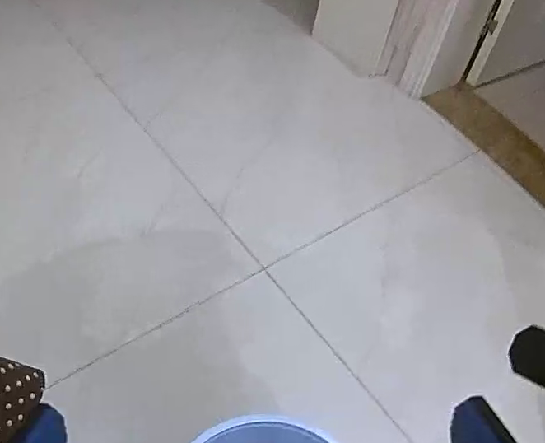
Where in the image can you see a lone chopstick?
Can't see any lone chopstick
How far off is the white tiled floor at 169,177 from the spot at 384,161? (Unit: centimeters) Round it.
57
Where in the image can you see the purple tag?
No purple tag in view
How far away from the viewer does the spot at 71,13 sit? (Unit: centimeters) Round it.
163
